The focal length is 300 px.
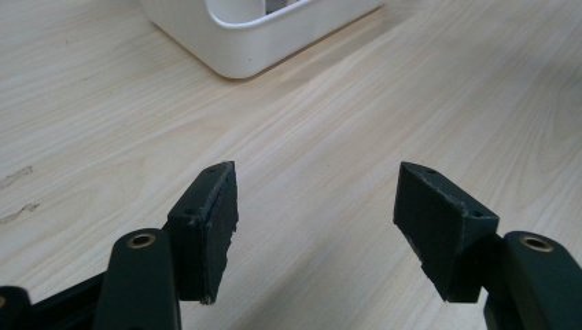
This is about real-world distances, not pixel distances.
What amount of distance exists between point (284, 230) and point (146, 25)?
0.225 metres

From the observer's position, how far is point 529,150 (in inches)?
8.35

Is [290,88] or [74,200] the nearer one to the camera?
[74,200]

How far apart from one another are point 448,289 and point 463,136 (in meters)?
0.172

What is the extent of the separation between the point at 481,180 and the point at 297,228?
0.127 meters

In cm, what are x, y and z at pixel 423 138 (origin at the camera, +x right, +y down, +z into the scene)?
(9.4, -1.9, 21.1)

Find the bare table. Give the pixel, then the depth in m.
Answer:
[330, 117], 0.216 m

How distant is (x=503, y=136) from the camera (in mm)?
218

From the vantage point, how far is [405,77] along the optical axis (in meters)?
0.248

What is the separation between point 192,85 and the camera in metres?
0.223

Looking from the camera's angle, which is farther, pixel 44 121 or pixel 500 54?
pixel 500 54

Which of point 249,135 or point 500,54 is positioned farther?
point 500,54

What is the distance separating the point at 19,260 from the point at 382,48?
0.291m

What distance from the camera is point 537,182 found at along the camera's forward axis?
196 mm

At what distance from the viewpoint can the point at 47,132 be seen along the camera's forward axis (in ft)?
0.621

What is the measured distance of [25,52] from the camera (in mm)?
230

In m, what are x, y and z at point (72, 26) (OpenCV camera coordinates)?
(-0.188, -0.119, 0.254)

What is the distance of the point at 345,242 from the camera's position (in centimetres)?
16.3
